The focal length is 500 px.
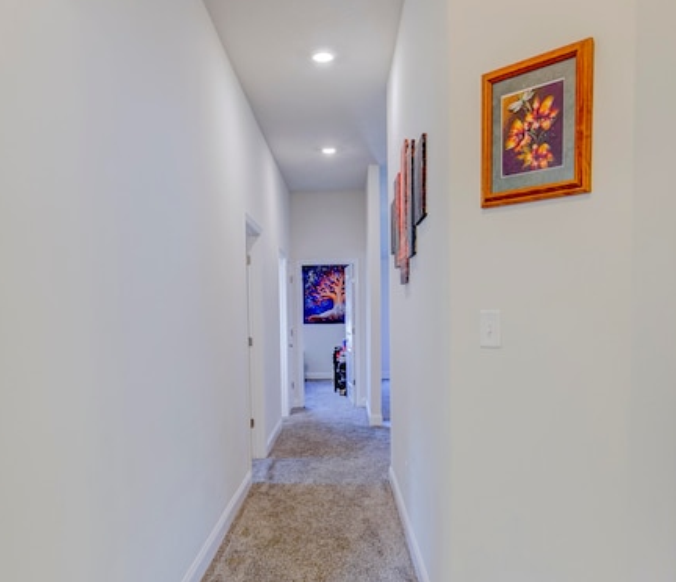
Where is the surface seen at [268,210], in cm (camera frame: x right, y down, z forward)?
(-68, -76, 494)

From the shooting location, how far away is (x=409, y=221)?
2631 mm

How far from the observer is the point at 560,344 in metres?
1.44

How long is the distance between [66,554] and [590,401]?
144cm

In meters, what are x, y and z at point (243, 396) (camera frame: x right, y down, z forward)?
(-0.69, 0.77, 3.56)

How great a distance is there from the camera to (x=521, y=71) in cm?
153

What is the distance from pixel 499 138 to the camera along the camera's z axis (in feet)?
5.17

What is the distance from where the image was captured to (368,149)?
513 cm

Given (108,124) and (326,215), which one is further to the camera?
(326,215)

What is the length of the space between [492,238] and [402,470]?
76.6 inches

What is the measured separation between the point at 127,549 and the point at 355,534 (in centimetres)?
159

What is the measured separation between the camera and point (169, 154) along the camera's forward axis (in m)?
2.13

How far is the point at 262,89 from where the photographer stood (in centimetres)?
384

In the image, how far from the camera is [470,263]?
5.25 feet

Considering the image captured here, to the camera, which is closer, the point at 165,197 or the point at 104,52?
the point at 104,52

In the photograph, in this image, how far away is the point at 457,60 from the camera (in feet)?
5.43

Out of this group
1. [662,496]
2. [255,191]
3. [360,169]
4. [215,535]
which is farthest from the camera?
[360,169]

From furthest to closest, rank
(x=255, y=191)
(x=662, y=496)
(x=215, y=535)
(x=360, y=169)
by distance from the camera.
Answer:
(x=360, y=169) → (x=255, y=191) → (x=215, y=535) → (x=662, y=496)

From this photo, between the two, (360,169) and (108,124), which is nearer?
(108,124)

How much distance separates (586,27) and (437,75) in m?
0.53

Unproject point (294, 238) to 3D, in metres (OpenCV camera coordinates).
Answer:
(-0.57, -0.67, 6.74)

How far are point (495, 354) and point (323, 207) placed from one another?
17.9ft

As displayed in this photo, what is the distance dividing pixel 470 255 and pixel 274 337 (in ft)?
12.5
